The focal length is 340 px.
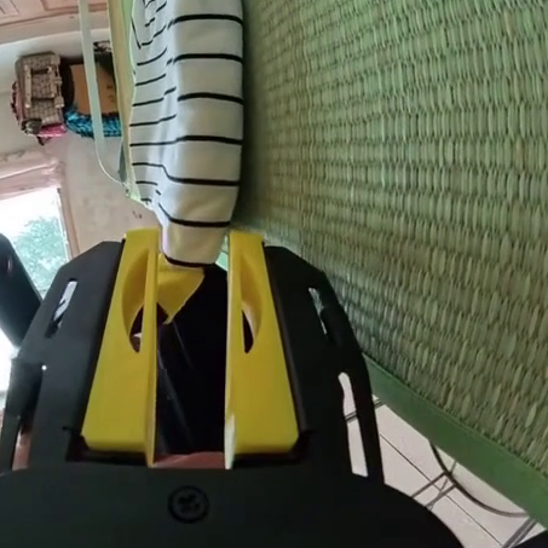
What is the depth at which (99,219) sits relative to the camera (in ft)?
9.29

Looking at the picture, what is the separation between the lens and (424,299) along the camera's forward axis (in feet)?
0.40

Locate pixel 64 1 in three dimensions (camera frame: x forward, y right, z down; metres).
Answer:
(1.230, -1.065, -1.520)

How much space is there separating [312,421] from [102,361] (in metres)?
0.05

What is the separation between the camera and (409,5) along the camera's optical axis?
0.304 feet

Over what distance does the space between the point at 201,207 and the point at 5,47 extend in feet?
7.76

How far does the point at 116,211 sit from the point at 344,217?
315.0 cm

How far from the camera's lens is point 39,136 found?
1.93 m

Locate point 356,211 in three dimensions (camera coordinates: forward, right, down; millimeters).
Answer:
(148, 37, -27)

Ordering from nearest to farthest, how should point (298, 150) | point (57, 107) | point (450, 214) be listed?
point (450, 214) < point (298, 150) < point (57, 107)

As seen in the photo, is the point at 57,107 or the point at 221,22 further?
the point at 57,107

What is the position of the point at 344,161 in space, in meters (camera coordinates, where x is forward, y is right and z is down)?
(0.148, 0.033, -0.049)

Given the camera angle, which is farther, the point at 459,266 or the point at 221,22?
the point at 221,22

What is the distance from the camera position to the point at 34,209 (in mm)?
2550

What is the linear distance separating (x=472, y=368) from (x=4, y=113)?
329.3 centimetres

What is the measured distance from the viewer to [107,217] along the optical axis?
2.85m

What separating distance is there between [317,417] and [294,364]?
1.4cm

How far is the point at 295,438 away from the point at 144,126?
411mm

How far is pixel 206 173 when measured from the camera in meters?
0.21

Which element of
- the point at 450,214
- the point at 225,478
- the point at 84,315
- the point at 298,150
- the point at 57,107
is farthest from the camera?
the point at 57,107

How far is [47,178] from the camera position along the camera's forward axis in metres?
2.42

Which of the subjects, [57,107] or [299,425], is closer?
[299,425]

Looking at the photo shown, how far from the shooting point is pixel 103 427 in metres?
0.06
